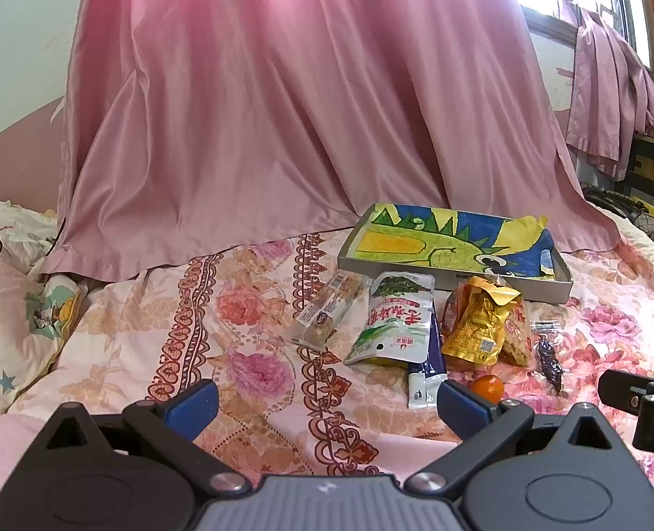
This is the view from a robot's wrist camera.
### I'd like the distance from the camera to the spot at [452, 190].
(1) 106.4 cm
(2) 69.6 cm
2

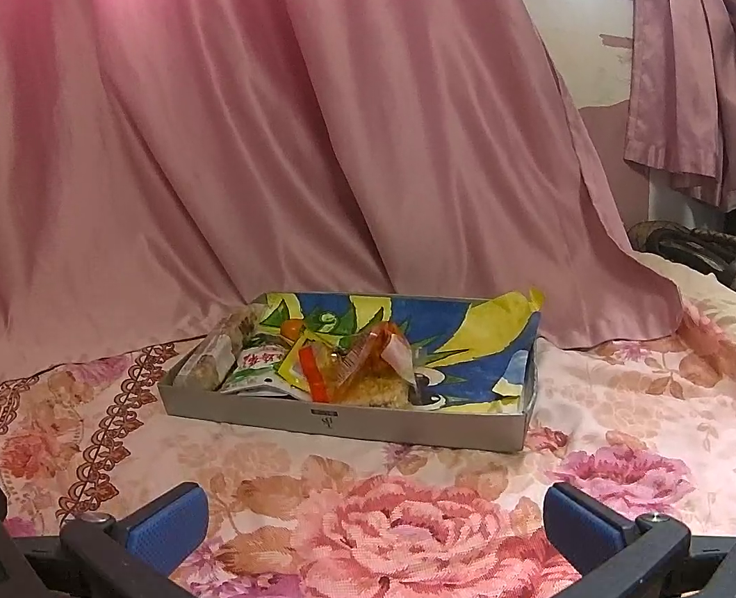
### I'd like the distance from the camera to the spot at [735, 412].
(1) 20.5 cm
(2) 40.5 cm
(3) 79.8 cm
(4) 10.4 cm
2

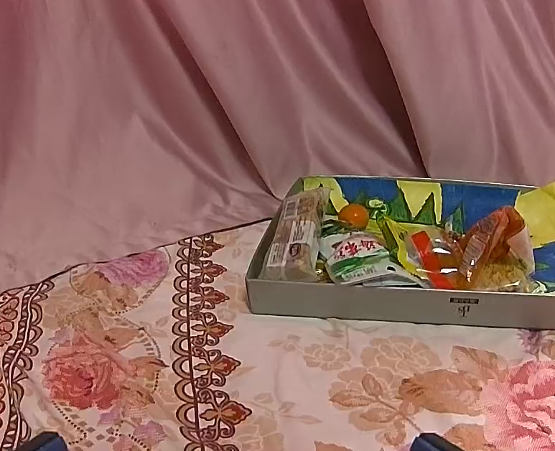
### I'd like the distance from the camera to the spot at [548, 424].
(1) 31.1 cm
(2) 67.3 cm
1

